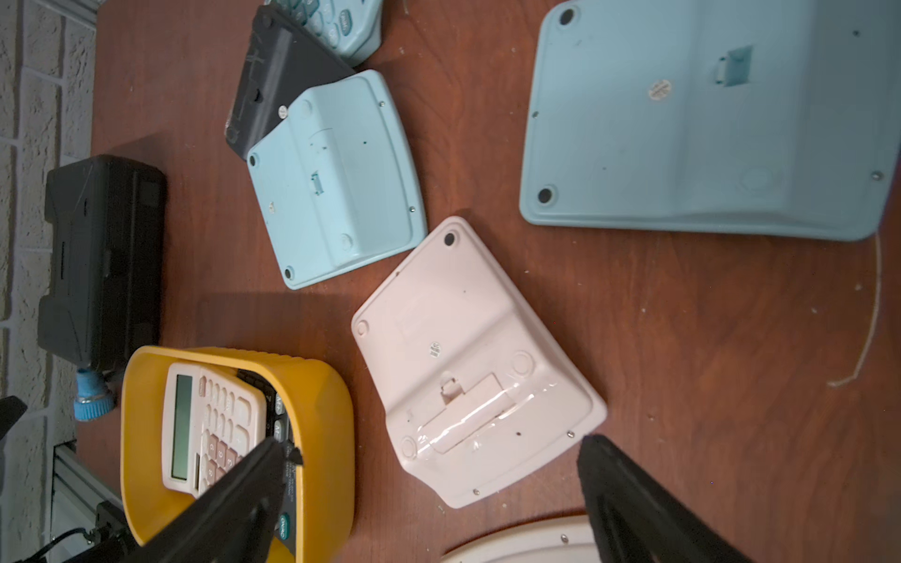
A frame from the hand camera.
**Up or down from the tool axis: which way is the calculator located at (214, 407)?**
down

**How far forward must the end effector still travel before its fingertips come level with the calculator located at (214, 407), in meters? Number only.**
0.139

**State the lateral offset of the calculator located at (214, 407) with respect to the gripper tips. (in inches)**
7.8 left

